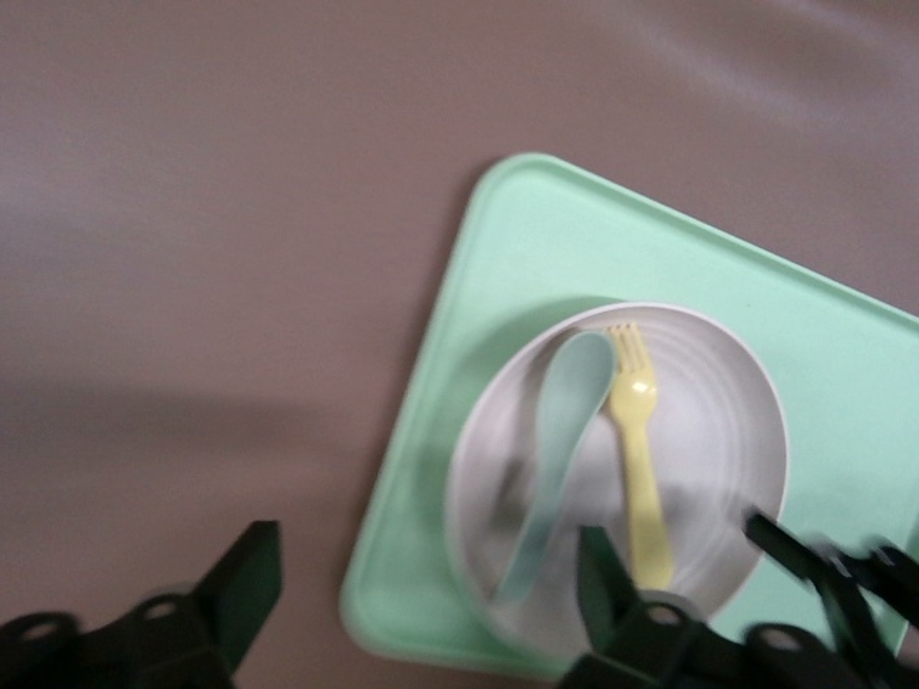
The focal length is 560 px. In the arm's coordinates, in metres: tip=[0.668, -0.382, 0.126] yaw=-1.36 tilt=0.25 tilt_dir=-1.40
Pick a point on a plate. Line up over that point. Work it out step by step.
Plate: at (718, 447)
Spot straight below the gripper: (386, 454)
Error right in the image ≈ 0.180 m
Error up in the image ≈ -0.008 m
Image right, in the arm's axes = (cos(yaw), sin(yaw)) = (cos(-1.36), sin(-1.36)) = (0.209, -0.978)
Image up, in the arm's axes = (-sin(yaw), cos(yaw)) = (0.978, 0.209)
Move = error right × image right + error up × image up = 0.180 × (0.209, -0.978) + (-0.008) × (0.978, 0.209) = (0.030, -0.178) m
Target = tip + move = (0.668, -0.382) + (0.030, -0.178) = (0.698, -0.560) m
Distance to move = √(0.030² + (-0.178)²) = 0.181 m
Lined up already (within 0.02 m)? 0.181 ≥ 0.02, so no
